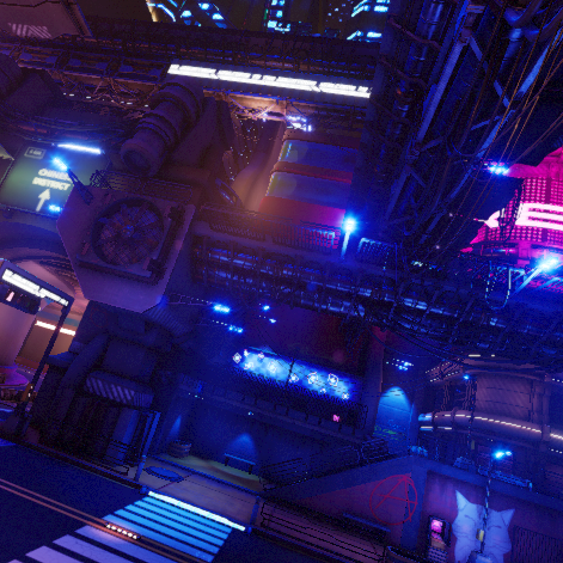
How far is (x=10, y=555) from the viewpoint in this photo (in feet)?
26.2

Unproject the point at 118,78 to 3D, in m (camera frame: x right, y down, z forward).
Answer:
(-21.60, -26.73, 49.41)

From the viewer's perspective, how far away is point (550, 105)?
1670cm

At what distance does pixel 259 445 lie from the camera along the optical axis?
2812 centimetres

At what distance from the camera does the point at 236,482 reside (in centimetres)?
2266

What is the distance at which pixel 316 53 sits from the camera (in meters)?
47.6

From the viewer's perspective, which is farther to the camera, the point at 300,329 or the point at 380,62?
the point at 300,329

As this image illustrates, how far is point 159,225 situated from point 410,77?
12475 mm

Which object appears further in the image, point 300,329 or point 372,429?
point 300,329

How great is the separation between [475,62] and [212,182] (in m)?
19.1

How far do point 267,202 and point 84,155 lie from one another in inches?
830

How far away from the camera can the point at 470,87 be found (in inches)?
395

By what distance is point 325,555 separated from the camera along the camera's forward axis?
49.0ft

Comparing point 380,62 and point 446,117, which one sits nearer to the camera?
point 446,117

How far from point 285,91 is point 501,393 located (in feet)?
128

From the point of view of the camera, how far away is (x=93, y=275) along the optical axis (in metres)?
18.6

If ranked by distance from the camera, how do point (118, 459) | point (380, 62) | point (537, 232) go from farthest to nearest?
point (537, 232), point (118, 459), point (380, 62)

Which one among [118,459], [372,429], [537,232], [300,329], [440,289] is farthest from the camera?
[300,329]

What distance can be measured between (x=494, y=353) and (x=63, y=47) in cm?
6628

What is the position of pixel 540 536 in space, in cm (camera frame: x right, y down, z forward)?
(1317, 1310, 2056)

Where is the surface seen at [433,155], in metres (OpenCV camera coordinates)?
(5.06, -4.24, 13.65)

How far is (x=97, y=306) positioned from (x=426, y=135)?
20344 mm

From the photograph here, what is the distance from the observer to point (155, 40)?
51296 millimetres
